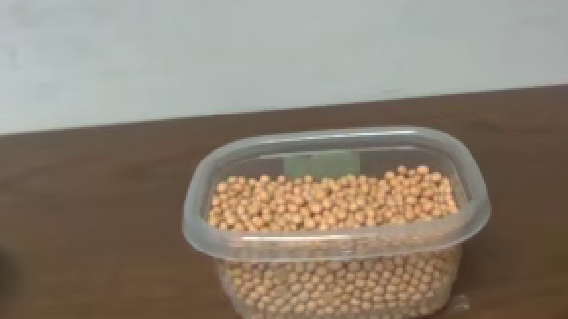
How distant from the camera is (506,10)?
23.15 inches

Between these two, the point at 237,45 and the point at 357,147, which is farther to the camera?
the point at 237,45

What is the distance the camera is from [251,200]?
36.5 cm

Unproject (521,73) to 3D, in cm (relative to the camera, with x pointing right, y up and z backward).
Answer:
(23.2, 8.3, -61.6)

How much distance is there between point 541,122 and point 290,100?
0.231 meters

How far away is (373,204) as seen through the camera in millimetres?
350

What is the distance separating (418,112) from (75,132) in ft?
1.079

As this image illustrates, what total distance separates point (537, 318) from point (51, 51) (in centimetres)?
47.3

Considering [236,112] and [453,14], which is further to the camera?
[236,112]

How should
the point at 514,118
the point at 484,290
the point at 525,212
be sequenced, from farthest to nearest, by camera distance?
the point at 514,118, the point at 525,212, the point at 484,290

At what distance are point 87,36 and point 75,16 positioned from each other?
0.019 metres

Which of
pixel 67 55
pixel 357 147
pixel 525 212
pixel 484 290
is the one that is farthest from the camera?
pixel 67 55

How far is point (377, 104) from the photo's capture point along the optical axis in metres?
0.614

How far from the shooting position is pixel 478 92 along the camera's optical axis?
0.616 m

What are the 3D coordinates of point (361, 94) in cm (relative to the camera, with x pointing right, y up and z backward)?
(7.6, 6.2, -62.3)

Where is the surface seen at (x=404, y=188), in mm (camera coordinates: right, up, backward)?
(70, -17, -364)

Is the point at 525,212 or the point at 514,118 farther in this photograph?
the point at 514,118

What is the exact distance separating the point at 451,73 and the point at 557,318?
32.7cm

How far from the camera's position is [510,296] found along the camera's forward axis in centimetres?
35.5

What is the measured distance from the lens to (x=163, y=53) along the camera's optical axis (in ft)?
1.969

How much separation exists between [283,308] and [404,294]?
0.064 m

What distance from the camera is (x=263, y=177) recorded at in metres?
0.388

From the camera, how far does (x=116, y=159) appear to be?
0.564 meters
